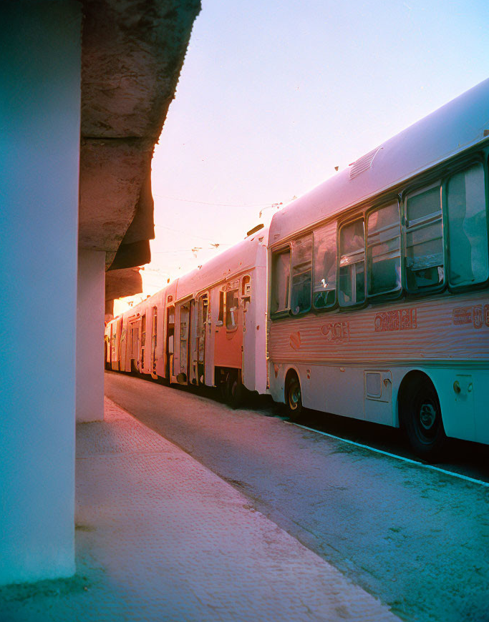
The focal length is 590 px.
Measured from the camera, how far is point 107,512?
4528 mm

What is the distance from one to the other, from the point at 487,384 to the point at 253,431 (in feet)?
15.0

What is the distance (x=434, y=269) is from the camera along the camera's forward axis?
6.54 metres

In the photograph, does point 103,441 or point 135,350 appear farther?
point 135,350

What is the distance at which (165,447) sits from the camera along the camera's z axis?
24.3 ft

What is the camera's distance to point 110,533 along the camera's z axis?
4013 mm

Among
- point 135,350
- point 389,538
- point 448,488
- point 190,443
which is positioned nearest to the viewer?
point 389,538

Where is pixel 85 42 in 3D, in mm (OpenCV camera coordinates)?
(-1014, -1715, 3741)

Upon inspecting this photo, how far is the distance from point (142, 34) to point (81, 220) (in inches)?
187

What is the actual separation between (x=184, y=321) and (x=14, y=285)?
1476 cm

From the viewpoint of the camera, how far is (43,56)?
325 cm

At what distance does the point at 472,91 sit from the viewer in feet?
20.8

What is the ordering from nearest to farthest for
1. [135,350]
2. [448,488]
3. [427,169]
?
[448,488], [427,169], [135,350]

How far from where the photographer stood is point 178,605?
2.94 m

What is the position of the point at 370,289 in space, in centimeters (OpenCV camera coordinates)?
(166, -28, 777)

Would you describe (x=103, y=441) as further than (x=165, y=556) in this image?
Yes

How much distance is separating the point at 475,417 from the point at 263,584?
336cm

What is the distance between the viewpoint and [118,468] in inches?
243

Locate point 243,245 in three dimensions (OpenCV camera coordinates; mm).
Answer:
(-16, -1406, 12606)

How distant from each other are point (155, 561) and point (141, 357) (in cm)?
2126

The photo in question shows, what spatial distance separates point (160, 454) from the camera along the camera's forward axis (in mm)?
6958

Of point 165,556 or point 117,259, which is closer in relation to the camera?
point 165,556

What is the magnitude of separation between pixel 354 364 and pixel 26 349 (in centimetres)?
569
